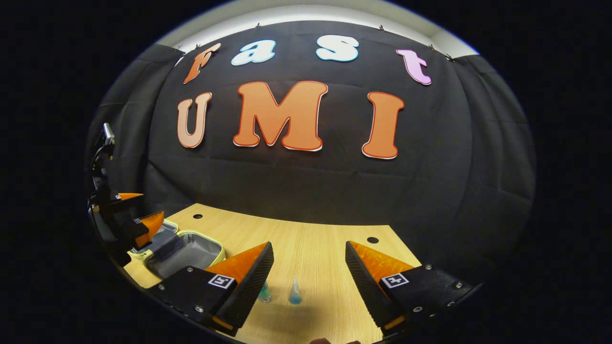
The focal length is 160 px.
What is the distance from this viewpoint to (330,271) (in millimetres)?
381

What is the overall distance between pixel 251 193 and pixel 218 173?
0.616 feet

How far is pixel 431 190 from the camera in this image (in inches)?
21.78

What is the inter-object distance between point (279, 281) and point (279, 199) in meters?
0.379

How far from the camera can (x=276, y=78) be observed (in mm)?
473

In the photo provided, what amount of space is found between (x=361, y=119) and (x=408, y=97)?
0.260 meters

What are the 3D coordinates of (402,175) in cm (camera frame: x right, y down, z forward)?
(39.5, -0.9, 55.1)

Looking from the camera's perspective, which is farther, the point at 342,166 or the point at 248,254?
the point at 342,166

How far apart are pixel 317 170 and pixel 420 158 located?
0.451 metres

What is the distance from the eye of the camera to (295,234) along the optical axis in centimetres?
57.6

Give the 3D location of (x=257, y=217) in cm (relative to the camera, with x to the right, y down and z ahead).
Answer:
(-23.5, 21.7, 67.4)

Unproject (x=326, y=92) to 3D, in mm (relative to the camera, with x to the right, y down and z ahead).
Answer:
(69, -348, 475)

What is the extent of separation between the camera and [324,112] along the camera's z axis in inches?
19.69

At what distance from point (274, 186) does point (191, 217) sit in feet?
1.536

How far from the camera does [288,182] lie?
1.968ft

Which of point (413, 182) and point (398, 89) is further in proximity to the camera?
point (413, 182)

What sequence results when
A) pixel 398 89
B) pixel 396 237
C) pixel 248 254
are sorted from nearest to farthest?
1. pixel 248 254
2. pixel 398 89
3. pixel 396 237

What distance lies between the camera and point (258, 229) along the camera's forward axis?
0.583 m

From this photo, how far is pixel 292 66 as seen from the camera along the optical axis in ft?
1.490

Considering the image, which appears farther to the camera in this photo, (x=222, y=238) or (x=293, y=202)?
(x=293, y=202)

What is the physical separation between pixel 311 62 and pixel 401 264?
27.32 inches

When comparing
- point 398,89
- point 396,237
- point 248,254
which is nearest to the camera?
point 248,254

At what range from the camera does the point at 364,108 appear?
0.483m
